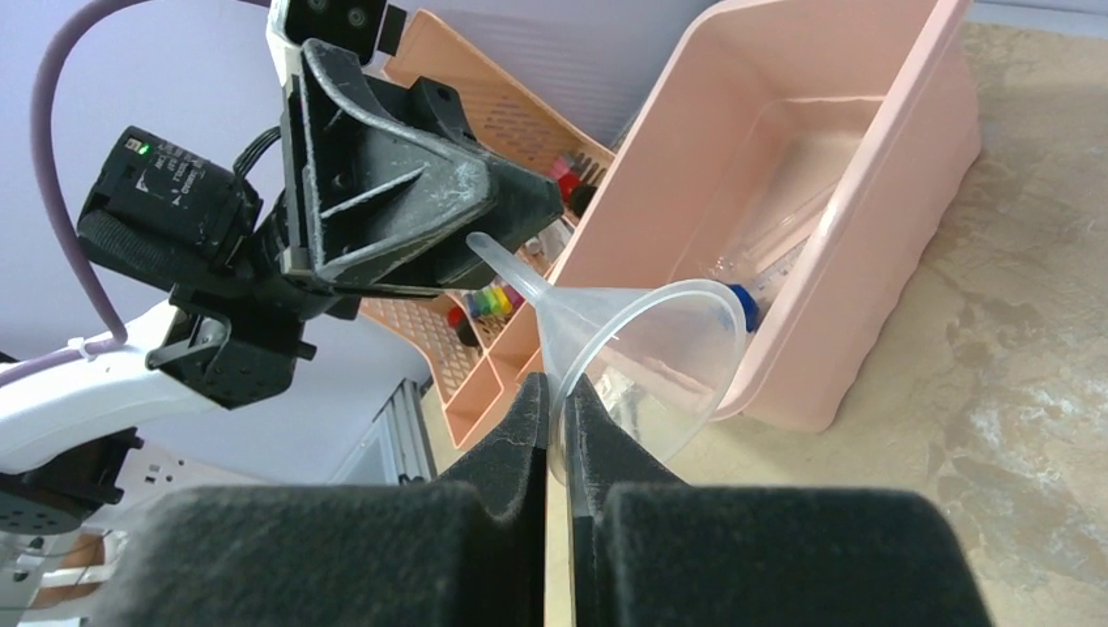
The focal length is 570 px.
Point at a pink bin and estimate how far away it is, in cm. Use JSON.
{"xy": [801, 146], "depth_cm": 50.8}
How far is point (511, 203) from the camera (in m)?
0.201
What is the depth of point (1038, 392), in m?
0.320
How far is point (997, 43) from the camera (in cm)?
41.6
